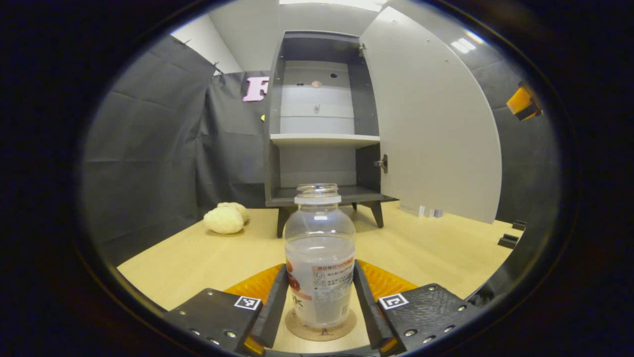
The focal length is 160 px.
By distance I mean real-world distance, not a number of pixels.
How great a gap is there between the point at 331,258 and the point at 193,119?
1.31 meters

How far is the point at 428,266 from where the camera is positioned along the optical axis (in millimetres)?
243

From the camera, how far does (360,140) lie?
1.597ft

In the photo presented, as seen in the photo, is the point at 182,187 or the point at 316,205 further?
the point at 182,187

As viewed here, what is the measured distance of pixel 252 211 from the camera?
31.94 inches

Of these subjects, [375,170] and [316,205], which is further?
[375,170]

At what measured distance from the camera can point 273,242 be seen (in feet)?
1.45

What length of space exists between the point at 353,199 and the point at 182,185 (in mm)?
1003

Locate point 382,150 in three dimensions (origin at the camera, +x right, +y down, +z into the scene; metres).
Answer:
(0.211, -0.104, 0.482)

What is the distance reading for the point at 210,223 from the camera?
45.2 cm

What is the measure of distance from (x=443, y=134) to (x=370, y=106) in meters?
0.37

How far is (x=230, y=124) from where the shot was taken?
3.347ft

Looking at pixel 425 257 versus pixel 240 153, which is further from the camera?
pixel 240 153

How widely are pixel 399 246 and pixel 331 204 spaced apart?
1.270 feet

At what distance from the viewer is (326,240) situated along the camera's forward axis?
0.11m

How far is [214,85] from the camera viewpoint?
99.5cm

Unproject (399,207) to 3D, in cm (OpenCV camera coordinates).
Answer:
(44.3, 17.7, 76.3)
